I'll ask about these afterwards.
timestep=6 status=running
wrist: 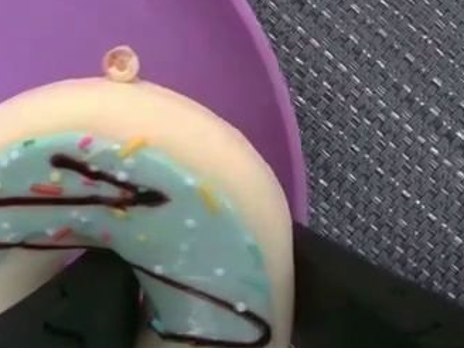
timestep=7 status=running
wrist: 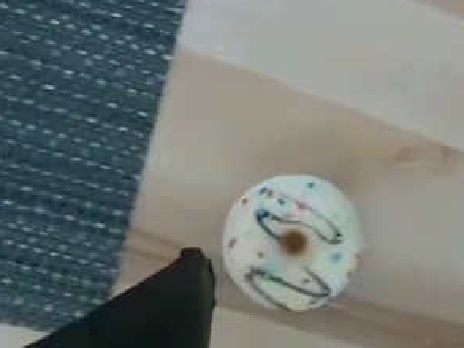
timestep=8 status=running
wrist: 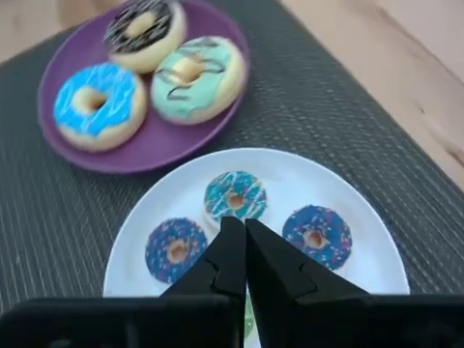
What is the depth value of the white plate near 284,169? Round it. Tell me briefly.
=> 24 centimeters, roughly.
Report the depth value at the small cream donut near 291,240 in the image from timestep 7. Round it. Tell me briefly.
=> Close to 18 centimeters.
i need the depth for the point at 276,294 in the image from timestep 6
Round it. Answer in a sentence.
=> The point at 276,294 in the image from timestep 6 sits about 9 centimeters away.
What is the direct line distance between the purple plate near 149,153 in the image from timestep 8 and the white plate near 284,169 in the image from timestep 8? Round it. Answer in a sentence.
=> I'd say 11 centimeters.
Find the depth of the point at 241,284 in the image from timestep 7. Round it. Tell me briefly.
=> 18 centimeters or so.
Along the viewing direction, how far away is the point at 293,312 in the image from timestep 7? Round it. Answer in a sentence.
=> It's roughly 20 centimeters from the lens.
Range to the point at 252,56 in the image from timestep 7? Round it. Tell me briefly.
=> Maybe 18 centimeters.
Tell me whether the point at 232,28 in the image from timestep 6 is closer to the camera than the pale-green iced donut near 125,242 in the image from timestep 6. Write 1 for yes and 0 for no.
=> 0
